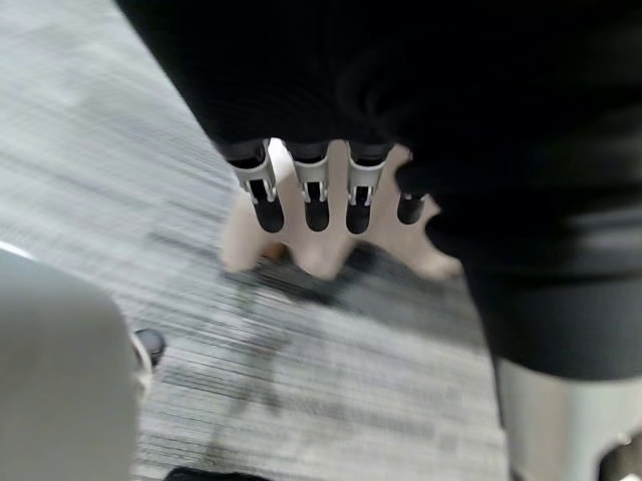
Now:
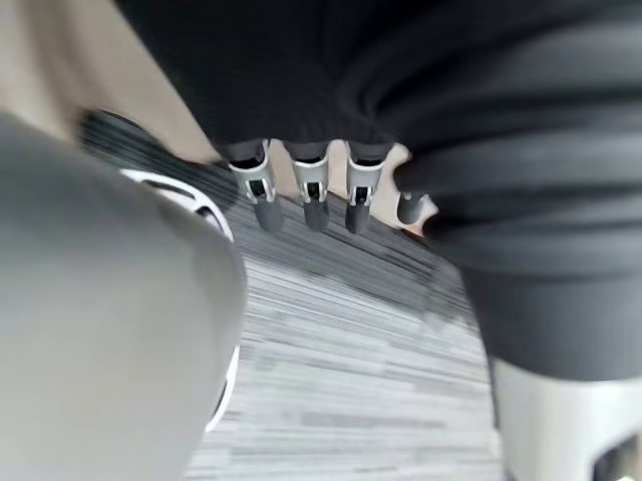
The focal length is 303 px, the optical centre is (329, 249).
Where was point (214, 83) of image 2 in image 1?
on the gripper
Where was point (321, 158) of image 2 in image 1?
on the gripper
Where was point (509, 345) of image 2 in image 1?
on the gripper
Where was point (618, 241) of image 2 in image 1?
moved
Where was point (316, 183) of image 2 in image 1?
on the gripper
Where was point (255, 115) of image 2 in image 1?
on the gripper
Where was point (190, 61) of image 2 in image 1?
on the gripper
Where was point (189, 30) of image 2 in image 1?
on the gripper
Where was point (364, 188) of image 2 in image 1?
on the gripper
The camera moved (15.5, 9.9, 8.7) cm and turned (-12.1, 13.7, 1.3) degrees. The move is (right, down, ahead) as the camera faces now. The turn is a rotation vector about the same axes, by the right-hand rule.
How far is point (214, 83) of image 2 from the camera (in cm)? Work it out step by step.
Match in image 1: it moves with the camera, so can't triangulate
Depth: about 7.6 cm
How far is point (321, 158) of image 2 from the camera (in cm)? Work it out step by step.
Match in image 1: it moves with the camera, so can't triangulate
Depth: about 14.2 cm
